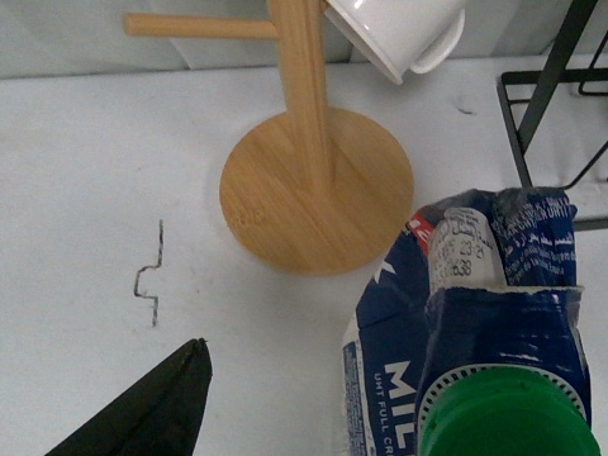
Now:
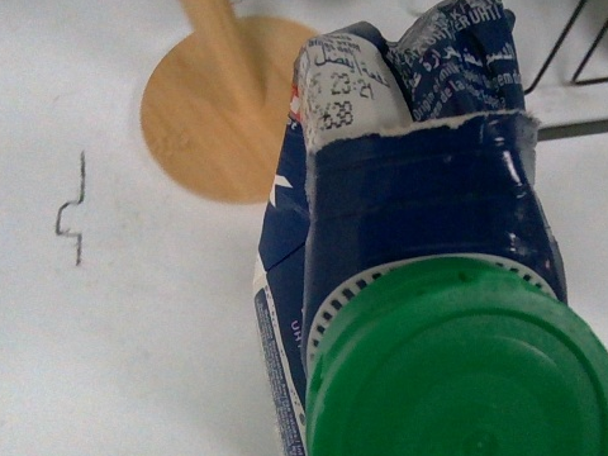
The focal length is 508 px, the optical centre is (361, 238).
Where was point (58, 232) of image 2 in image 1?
[136, 294]
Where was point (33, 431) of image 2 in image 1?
out of view
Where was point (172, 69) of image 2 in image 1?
[249, 150]
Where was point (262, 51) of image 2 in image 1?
[331, 139]
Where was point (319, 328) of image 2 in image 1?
on the gripper
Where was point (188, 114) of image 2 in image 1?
[263, 192]
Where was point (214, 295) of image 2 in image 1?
[282, 361]
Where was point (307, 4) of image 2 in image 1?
[368, 98]
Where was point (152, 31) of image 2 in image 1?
[228, 114]
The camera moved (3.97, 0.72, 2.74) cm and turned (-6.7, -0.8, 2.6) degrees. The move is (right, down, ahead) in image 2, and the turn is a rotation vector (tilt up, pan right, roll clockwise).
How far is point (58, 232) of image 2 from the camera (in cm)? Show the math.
Match in image 1: (136, 294)
Lens distortion: small
With the camera's turn undone = (136, 294) rotated by (6.7, 0.8, -2.6) degrees = (147, 244)
Parallax in x = 147 - 58 = 89 px
Pixels from centre = 147 - 361 = -214 px
Depth = (focal length · move right - pixels from centre · move ahead) / parallax = (508 · 3.97 - (-214) · 2.74) / 89 = (2016.76 - (-586.36)) / 89 = 2603.12 / 89 = 29.2 cm
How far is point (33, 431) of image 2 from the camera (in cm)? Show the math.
Match in image 1: out of view, so can't triangulate
Depth by eye ≈ 24.9 cm
